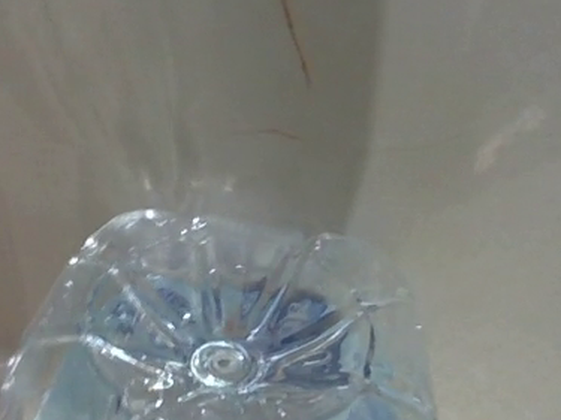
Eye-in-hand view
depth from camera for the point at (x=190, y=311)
91 mm
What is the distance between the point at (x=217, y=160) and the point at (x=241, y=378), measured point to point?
36 mm
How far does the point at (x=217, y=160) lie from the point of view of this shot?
99 mm
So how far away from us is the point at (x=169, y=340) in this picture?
86 mm
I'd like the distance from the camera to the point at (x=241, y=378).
84 mm
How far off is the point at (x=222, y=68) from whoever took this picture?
91 mm
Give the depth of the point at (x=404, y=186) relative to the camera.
101 mm
